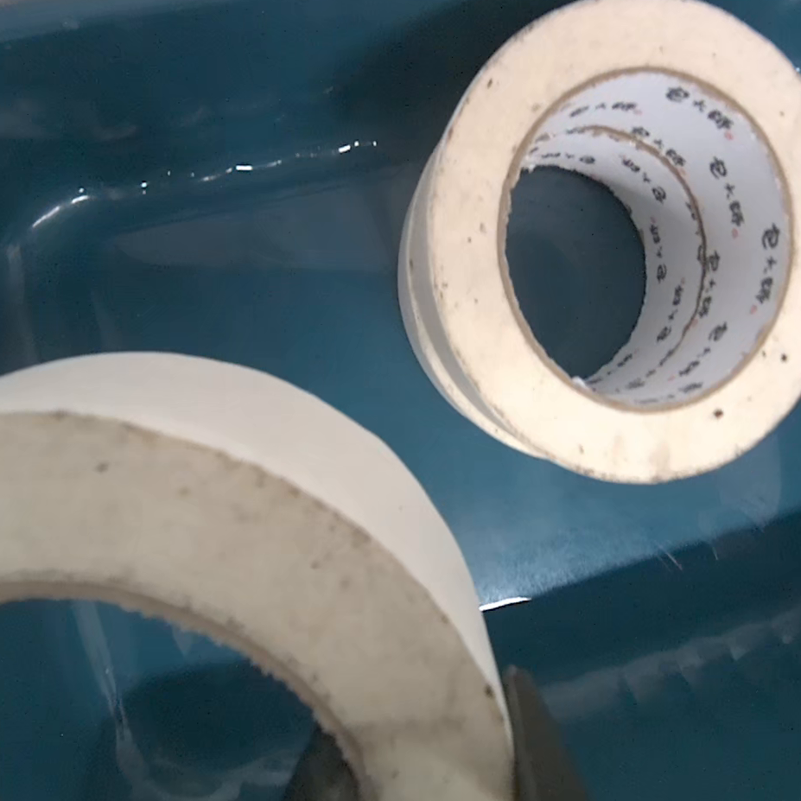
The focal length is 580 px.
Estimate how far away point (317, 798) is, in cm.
6.5
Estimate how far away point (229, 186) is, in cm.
20.3
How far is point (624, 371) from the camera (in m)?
0.201
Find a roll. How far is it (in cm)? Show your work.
Pixel: (635, 91)
Edge pixels: (528, 453), (743, 23)
Size in the image = sqrt((743 - 528)^2 + (453 - 23)^2) = 481 px
Actual size ≈ 11.5 cm
Distance from the camera = focal length * actual size / size in the image = 580 * 11.5 / 481 = 13.9 cm
